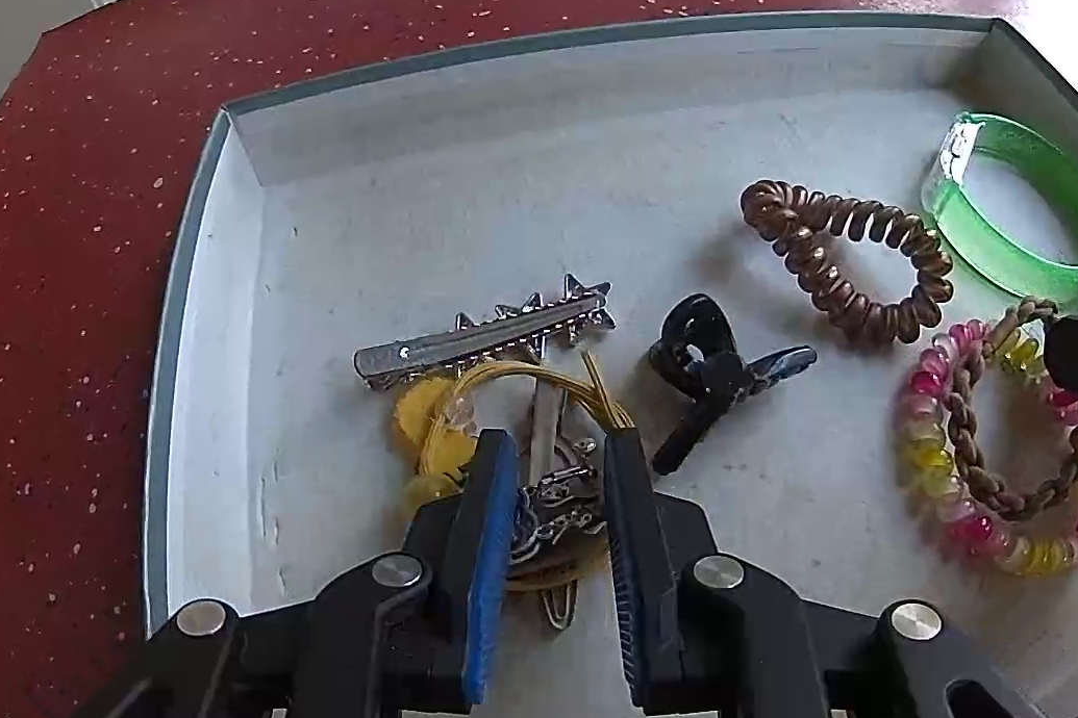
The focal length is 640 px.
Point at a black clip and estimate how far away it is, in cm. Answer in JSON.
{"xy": [719, 378], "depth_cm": 13.3}
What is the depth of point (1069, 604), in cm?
10.6
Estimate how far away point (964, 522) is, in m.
0.12
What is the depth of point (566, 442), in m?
0.14
